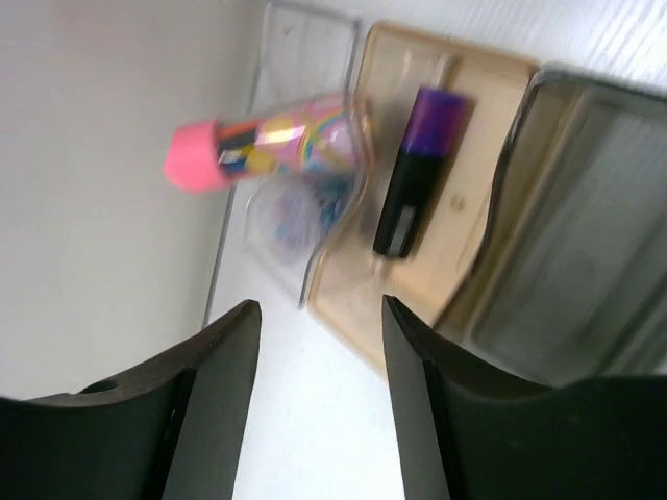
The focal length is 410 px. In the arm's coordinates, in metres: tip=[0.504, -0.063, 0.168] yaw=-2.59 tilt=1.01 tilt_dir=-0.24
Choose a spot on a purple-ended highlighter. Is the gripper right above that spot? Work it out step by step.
Purple-ended highlighter: pixel (431, 132)
Going straight down, the gripper lands at: (483, 254)
Error right in the picture ≈ -0.026 m
Error up in the picture ≈ 0.064 m
Picture right, in the arm's axes = (cos(yaw), sin(yaw)) = (cos(-2.59), sin(-2.59)) = (-0.852, -0.524)
Picture up, in the arm's axes = (-sin(yaw), cos(yaw)) = (0.524, -0.852)
Move = error right × picture right + error up × picture up = -0.026 × (-0.852, -0.524) + 0.064 × (0.524, -0.852) = (0.056, -0.041) m
New position = tip + move = (0.504, -0.063) + (0.056, -0.041) = (0.560, -0.104) m
Distance to move = √(0.056² + (-0.041)²) = 0.069 m
Lined up (within 0.02 m)? 0.069 ≥ 0.02, so no
